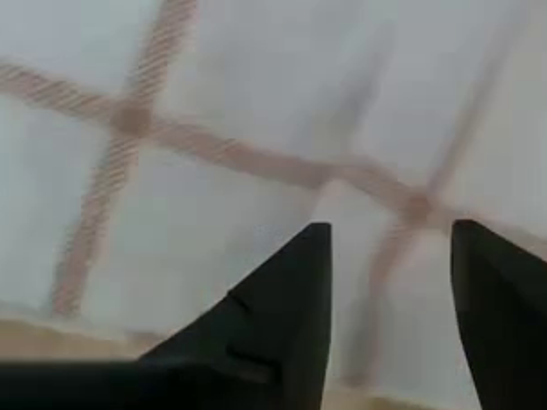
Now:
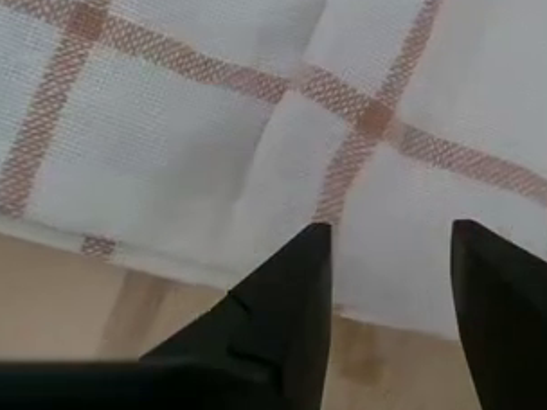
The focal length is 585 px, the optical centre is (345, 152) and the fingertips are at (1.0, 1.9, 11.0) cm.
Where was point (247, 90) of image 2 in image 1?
[292, 181]
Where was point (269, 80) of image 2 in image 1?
[313, 169]
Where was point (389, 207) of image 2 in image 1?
[434, 292]
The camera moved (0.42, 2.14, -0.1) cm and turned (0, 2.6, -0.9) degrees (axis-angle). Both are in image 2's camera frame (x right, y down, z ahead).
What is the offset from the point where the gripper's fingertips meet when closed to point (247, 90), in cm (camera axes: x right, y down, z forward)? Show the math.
In image 1: (292, 181)
Lens distortion: small
Without the rotation = (292, 181) rotated by (0, -2.6, 0.9) degrees = (265, 180)
Shift in y = 180 - 90 = 90 px
Pixels from centre = 180 - 152 = 28 px
Depth = (focal length × move down - pixels from centre × move ahead) / shift = (585 × 2.14 - 28 × (-0.1)) / 90 = (1251.9 - (-2.8)) / 90 = 1254.7 / 90 = 13.9 cm
Right of the camera = (x - centre x) × depth / focal length = (247 - 345) × 13.9 / 585 = -2.3 cm
Down from the camera = (y - centre y) × depth / focal length = (90 - 152) × 13.9 / 585 = -1.5 cm
Offset = (right, down, depth) - fingertips = (-2.3, -1.5, 13.9) - (1.0, 1.9, 11.0) = (-3.3, -3.4, 2.9) cm
Between the fingers? no
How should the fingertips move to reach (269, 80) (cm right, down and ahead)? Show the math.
In image 1: (313, 169)
Lens distortion: small
Without the rotation = (313, 169) rotated by (0, -2.6, 0.9) degrees = (286, 168)
Shift in y = 168 - 80 = 88 px
Pixels from centre = 168 - 152 = 16 px
Depth = (focal length × move down - pixels from centre × move ahead) / shift = (585 × 2.14 - 16 × (-0.1)) / 88 = (1251.9 - (-1.6)) / 88 = 1253.5 / 88 = 14.2 cm
Right of the camera = (x - centre x) × depth / focal length = (269 - 345) × 14.2 / 585 = -1.8 cm
Down from the camera = (y - centre y) × depth / focal length = (80 - 152) × 14.2 / 585 = -1.7 cm
Offset = (right, down, depth) - fingertips = (-1.8, -1.7, 14.2) - (1.0, 1.9, 11.0) = (-2.8, -3.6, 3.2) cm
Between the fingers? no
